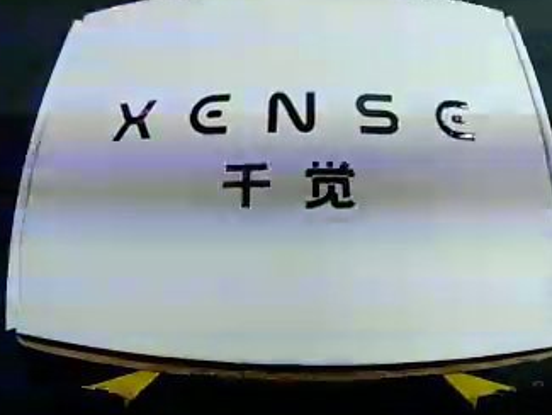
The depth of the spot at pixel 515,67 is 111 mm.
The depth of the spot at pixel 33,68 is 185 mm.
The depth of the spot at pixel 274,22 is 122 mm.
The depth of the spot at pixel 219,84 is 115 mm.
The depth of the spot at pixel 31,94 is 178 mm.
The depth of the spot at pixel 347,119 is 107 mm.
